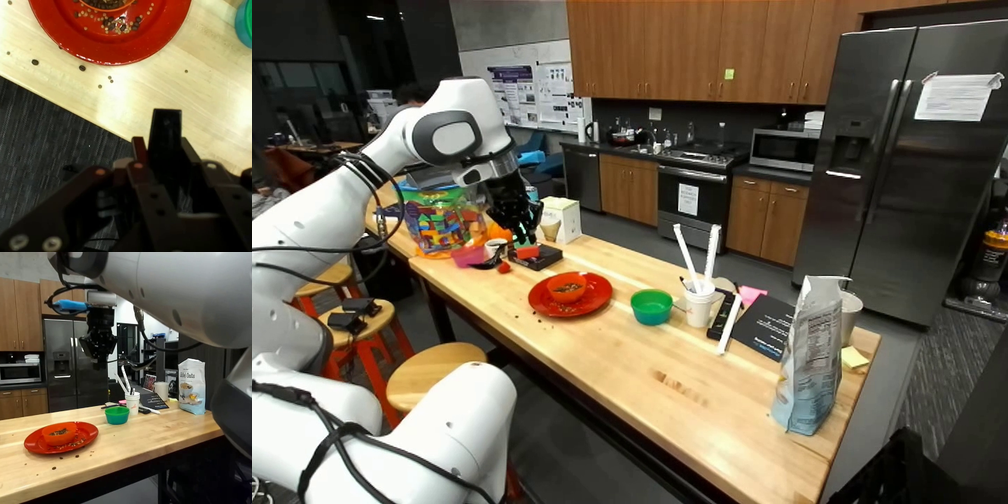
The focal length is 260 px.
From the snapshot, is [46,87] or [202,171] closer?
[202,171]

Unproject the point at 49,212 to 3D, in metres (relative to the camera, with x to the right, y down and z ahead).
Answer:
(-0.027, 0.031, 0.090)

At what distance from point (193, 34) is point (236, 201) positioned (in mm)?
405

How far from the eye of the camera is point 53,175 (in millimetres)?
1484

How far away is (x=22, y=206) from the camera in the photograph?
1.484 m

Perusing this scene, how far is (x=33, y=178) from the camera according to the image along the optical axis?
1.467m

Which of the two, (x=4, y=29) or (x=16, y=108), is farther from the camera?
(x=16, y=108)

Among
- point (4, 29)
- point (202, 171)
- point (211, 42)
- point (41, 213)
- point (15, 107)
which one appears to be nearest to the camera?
point (41, 213)

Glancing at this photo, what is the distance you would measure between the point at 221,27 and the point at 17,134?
49.50 inches

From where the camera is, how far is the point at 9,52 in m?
0.404

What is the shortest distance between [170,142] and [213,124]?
0.351m

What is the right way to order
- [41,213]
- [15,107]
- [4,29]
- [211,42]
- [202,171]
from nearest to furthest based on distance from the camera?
[41,213]
[202,171]
[4,29]
[211,42]
[15,107]

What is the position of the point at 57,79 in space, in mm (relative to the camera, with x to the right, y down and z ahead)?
(-113, -77, 423)

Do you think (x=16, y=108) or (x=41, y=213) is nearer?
(x=41, y=213)

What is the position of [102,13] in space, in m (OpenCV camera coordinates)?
(-0.039, -0.182, 0.416)

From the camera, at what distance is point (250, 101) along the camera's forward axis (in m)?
0.481

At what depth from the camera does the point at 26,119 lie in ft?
4.633

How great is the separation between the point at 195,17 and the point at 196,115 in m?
0.167

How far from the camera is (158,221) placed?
81mm

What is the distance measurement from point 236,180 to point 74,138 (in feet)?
4.562

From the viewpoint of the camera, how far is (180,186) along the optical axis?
0.153 meters

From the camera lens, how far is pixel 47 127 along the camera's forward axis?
1.436 metres

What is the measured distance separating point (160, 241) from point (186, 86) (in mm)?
412
